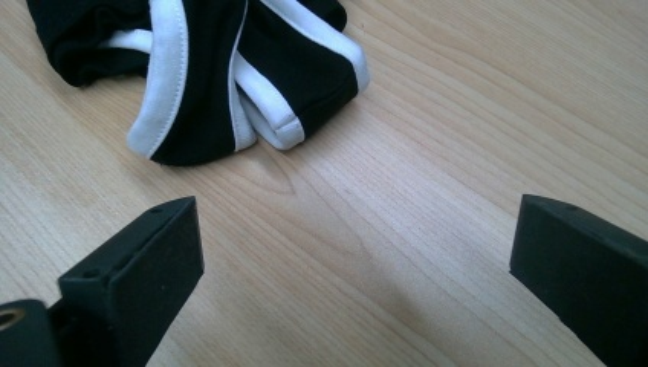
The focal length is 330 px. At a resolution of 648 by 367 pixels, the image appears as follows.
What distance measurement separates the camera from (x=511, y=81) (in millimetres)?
178

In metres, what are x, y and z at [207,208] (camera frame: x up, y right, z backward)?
(-0.010, -0.047, -0.134)

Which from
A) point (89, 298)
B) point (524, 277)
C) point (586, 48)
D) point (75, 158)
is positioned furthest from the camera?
point (586, 48)

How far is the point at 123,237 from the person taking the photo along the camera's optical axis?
6.5 cm

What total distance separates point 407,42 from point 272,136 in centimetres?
10.0

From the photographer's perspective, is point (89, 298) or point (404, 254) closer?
point (89, 298)

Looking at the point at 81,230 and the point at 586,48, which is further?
the point at 586,48

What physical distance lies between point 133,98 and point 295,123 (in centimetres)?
8.1

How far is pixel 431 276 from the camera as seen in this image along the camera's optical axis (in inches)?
5.11

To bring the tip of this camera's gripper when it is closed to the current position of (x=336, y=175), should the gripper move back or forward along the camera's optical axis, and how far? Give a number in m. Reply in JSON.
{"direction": "forward", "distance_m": 0.032}

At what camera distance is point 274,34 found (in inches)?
6.26

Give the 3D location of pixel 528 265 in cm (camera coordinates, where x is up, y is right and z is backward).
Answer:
(-2.0, 5.0, -8.1)

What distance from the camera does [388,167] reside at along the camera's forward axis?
0.488ft

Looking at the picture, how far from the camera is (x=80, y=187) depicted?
133 millimetres

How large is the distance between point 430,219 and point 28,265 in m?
0.153

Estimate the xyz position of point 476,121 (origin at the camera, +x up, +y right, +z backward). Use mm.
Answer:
(31, 76, -165)

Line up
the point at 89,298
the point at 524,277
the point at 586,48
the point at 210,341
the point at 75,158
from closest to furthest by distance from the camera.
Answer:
the point at 89,298 → the point at 524,277 → the point at 210,341 → the point at 75,158 → the point at 586,48

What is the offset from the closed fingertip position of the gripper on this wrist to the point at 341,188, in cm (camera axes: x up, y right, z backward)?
(0.4, -0.1, -3.0)

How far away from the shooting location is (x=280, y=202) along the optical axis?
137 millimetres

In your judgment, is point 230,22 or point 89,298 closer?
point 89,298

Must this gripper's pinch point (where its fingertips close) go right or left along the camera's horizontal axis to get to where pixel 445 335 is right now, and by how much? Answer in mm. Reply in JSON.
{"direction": "right", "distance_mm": 36}

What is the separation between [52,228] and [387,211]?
130 millimetres

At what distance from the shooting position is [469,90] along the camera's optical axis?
173mm

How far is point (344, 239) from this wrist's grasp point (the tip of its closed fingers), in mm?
26

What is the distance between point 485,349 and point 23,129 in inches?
8.13

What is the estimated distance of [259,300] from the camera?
0.395 ft

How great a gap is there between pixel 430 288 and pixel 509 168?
2.79 inches
